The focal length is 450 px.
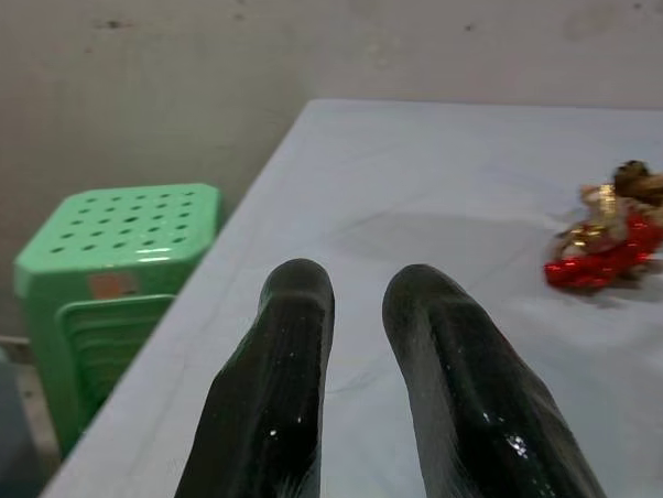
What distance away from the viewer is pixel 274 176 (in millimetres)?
445

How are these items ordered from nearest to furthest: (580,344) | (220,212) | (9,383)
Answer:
(580,344) < (9,383) < (220,212)

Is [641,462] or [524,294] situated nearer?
[641,462]

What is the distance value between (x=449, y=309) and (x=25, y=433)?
498mm

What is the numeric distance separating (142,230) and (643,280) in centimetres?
60.4

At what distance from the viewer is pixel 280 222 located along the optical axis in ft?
1.173

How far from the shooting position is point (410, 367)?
87 mm

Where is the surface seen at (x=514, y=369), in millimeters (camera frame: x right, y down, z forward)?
(27, 18, 65)

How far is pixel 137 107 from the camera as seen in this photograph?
0.821 m

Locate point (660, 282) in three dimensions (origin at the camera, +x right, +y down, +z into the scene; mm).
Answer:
(210, 21, 285)

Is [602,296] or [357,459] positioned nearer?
[357,459]

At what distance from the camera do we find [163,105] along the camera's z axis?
32.17 inches

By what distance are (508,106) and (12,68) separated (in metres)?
0.917

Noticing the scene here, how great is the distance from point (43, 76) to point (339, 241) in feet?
2.559

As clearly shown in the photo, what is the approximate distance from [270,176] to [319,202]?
80 millimetres

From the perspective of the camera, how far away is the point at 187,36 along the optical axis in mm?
776

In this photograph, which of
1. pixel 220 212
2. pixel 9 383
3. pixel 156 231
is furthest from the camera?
pixel 220 212

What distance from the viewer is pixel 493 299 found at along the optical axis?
0.269 metres

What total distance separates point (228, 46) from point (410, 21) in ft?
1.073

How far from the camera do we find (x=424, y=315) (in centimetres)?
7.8

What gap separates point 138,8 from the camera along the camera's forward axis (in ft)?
2.503

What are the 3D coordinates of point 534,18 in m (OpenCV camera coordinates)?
(0.372, -0.422, 0.811)

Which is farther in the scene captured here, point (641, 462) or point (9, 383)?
point (9, 383)
